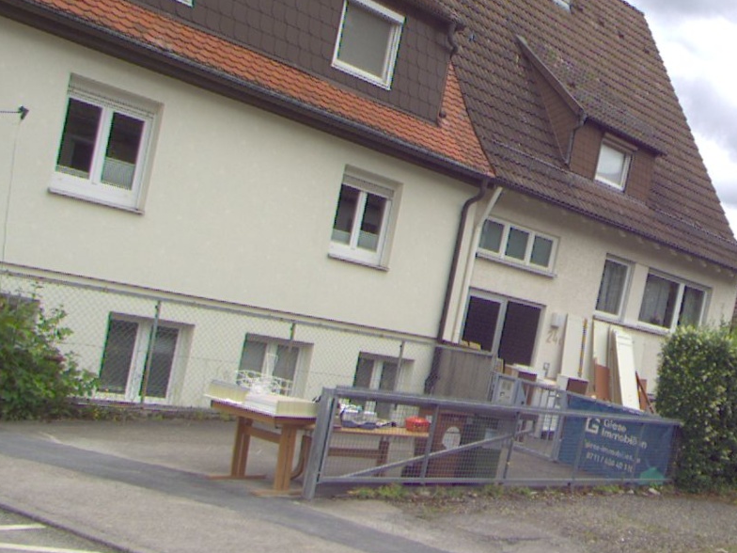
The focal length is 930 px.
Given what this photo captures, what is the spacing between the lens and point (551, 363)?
18979 mm

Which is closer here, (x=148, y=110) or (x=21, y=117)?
(x=21, y=117)

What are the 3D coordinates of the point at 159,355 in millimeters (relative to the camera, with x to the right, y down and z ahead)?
(-2455, 945, 11914)

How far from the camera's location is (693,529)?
9.14 m

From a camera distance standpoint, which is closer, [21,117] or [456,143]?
[21,117]

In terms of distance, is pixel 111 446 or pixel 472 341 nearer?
pixel 111 446

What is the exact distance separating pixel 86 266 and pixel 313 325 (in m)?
3.61

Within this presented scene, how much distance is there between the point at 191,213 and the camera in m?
14.1

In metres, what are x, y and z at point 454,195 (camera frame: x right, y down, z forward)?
(1.58, -1.42, 16.93)

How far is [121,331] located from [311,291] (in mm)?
2912

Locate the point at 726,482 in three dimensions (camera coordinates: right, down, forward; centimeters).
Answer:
(519, 289, 1275)

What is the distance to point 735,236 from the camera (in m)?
23.4

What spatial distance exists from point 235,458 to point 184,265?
5609 millimetres

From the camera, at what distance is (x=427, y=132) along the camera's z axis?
1632cm

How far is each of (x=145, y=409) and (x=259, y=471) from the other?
2.79 meters

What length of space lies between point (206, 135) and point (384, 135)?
111 inches

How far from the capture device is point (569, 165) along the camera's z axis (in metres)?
19.1

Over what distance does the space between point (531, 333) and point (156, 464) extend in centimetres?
1100

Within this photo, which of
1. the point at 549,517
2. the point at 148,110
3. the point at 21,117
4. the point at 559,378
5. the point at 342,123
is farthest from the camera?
the point at 559,378

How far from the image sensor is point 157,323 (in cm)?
1418

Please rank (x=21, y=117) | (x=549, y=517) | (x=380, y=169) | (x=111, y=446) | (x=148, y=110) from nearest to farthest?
(x=549, y=517), (x=111, y=446), (x=21, y=117), (x=148, y=110), (x=380, y=169)

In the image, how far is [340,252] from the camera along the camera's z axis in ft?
52.1

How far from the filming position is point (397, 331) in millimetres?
16502
